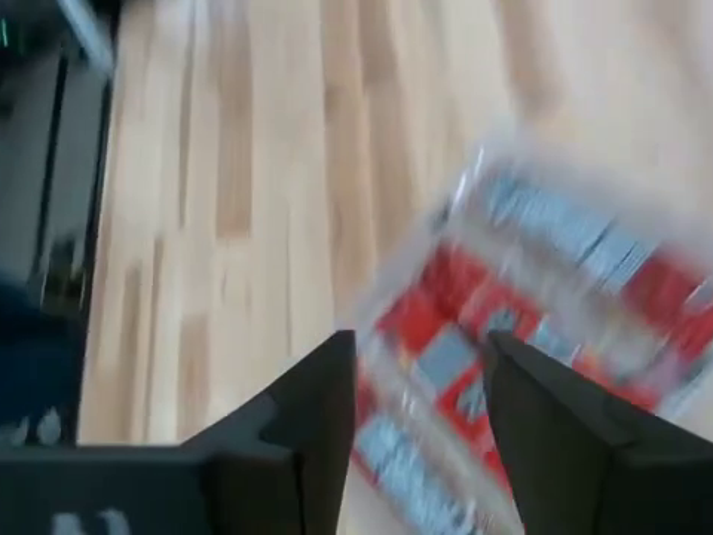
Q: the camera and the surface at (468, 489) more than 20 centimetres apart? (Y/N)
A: Y
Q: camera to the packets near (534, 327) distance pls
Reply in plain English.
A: Depth: 26.8 centimetres.
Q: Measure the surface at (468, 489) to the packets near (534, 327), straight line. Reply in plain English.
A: It comes to 9.8 centimetres.
